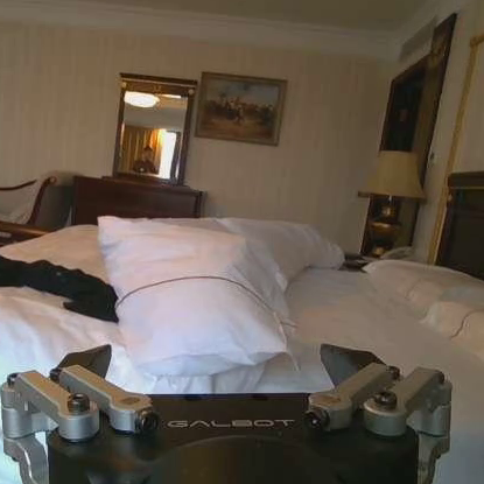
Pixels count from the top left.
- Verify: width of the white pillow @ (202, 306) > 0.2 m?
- Yes.
